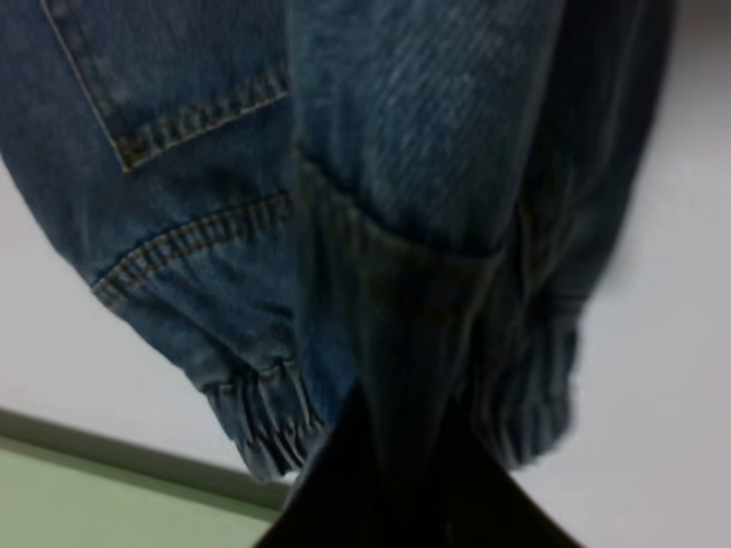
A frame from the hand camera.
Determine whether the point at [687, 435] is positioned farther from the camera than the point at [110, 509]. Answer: no
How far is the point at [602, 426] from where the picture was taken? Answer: approx. 251 mm
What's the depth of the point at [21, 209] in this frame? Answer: approx. 280 mm
